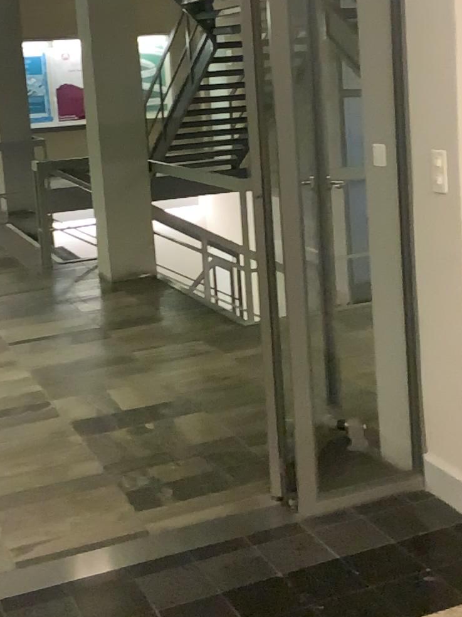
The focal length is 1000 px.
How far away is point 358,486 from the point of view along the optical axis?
3.71 metres

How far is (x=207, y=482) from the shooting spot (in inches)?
152

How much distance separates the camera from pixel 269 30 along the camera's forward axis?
10.4 feet

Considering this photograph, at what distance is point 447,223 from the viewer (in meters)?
3.26

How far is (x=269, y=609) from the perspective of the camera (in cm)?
296

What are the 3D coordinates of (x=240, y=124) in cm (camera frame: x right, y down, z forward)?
(3, -63, 340)

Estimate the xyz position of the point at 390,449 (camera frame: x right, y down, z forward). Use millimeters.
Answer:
(596, 516, 3796)

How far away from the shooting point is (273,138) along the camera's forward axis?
10.9 feet

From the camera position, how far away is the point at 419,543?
3266mm

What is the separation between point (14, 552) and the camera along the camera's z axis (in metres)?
3.39

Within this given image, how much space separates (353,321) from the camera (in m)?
4.21

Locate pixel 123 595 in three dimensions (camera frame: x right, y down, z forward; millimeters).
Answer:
(-318, 839, 3092)
